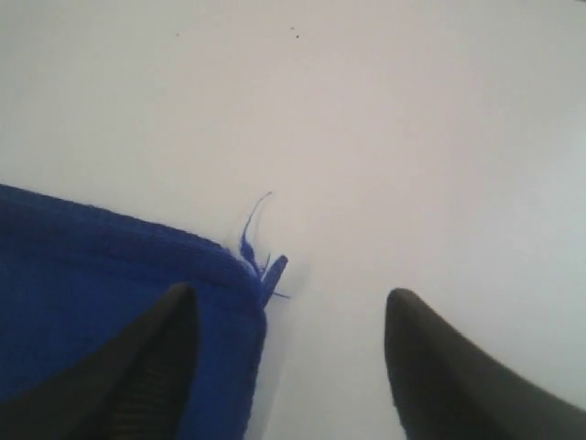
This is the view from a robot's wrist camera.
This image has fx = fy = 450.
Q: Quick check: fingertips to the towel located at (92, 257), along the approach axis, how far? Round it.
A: 2in.
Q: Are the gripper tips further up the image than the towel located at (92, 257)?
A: No.
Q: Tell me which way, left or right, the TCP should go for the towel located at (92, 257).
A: Left.
